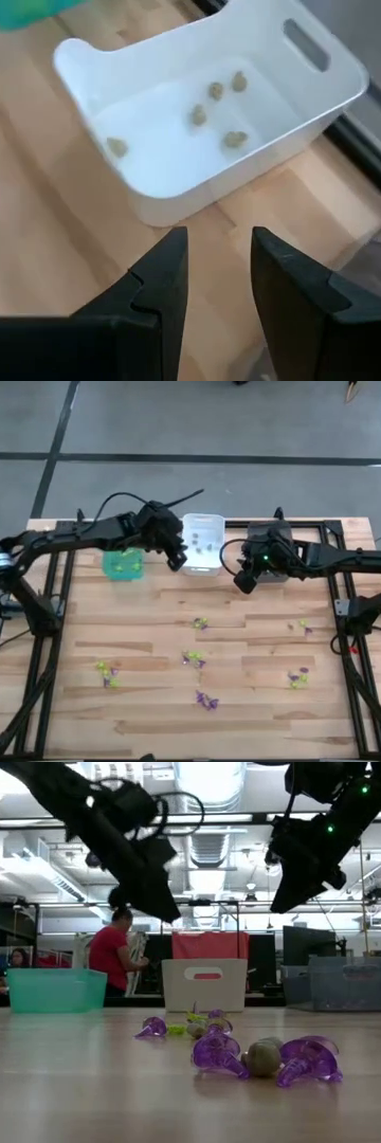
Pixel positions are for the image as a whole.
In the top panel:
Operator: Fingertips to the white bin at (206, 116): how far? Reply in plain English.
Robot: Measured at the fingertips, my distance to the white bin at (206, 116) is 21.7 cm.
